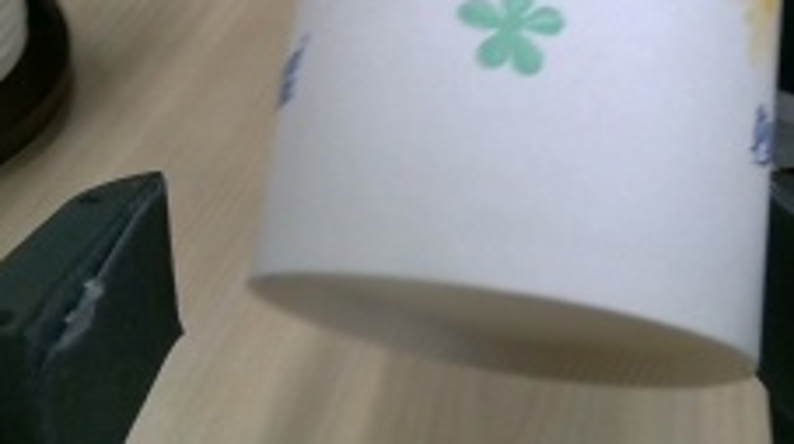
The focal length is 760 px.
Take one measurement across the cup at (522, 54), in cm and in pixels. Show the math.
True size ≈ 4.8 cm
Edges: (293, 39), (774, 71)
Apparent size = √((774 − 293)² + (71 − 39)²) = 482 px
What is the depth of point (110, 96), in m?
0.220
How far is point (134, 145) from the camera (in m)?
0.210
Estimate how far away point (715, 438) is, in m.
0.194
